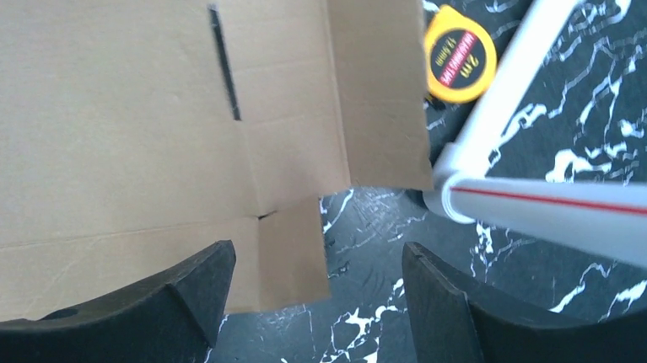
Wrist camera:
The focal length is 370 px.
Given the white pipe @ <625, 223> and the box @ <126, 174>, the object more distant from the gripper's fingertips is the box.
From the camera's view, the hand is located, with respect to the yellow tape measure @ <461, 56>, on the left.
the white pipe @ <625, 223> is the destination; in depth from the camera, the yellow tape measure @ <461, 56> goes closer
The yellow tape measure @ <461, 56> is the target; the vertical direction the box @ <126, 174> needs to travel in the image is up.
